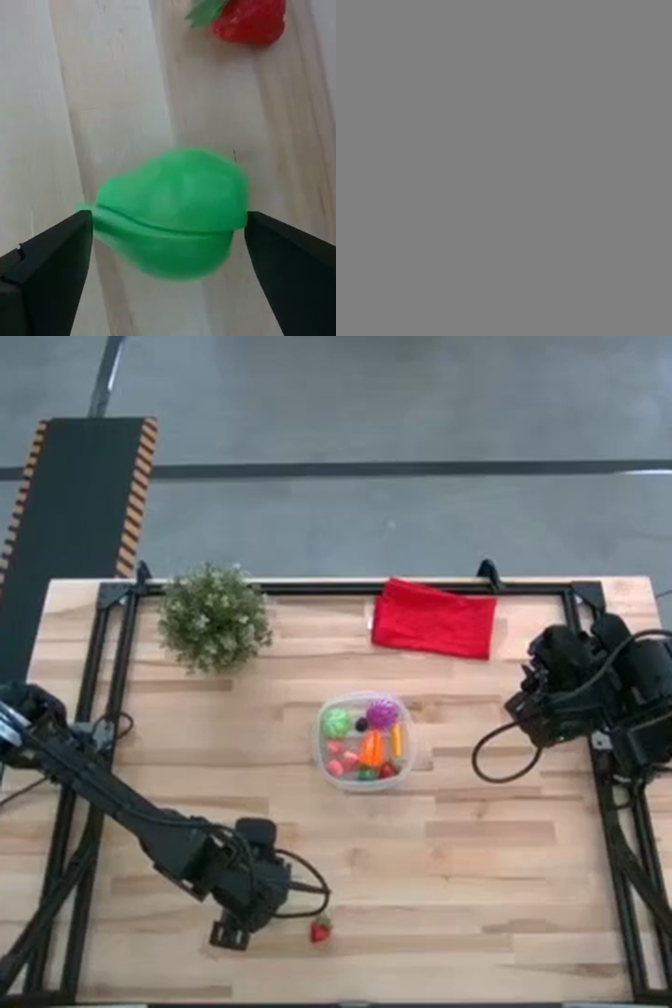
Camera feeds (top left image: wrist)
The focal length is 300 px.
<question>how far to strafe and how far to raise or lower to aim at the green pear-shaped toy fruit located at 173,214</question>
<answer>1 mm right; 4 mm up.</answer>
